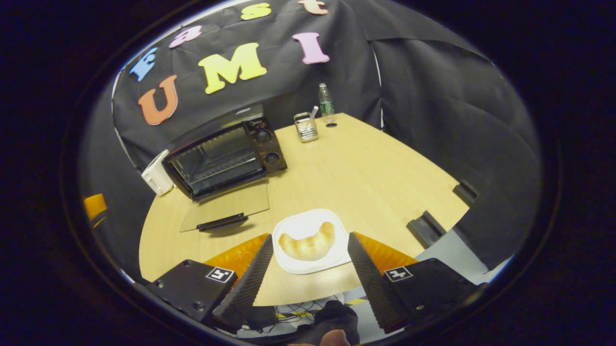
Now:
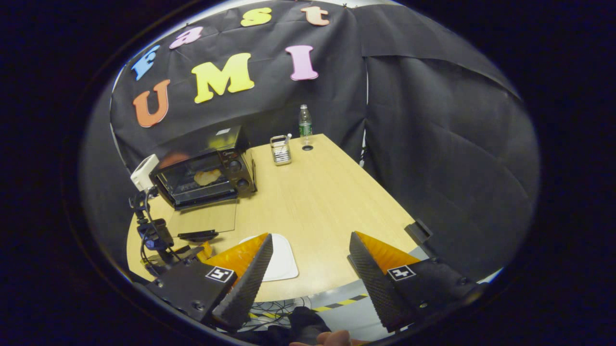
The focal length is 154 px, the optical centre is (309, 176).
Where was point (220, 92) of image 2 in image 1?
[232, 80]
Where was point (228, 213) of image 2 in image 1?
[258, 193]
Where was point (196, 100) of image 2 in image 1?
[207, 90]
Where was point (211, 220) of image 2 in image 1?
[238, 204]
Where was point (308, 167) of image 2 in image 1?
[337, 142]
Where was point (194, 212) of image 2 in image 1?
[216, 200]
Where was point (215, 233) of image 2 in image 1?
[244, 218]
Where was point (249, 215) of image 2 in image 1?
[282, 192]
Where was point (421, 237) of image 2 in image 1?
[467, 197]
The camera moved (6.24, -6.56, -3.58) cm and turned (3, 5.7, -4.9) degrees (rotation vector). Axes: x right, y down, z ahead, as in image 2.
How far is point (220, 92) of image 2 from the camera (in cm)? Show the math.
Same point in image 1: (232, 80)
Lens distortion: too large to triangulate
Estimated depth ≈ 63.0 cm
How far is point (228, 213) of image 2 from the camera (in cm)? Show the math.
Same point in image 1: (258, 193)
Lens distortion: too large to triangulate
Estimated depth ≈ 40.6 cm
